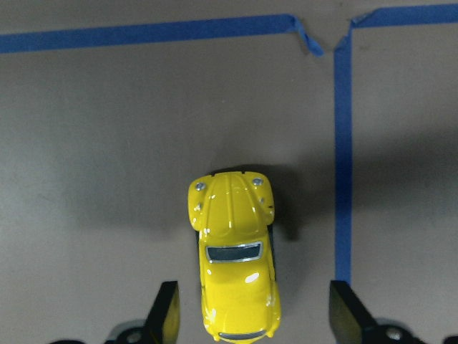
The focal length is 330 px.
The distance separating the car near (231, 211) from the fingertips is 43 mm.
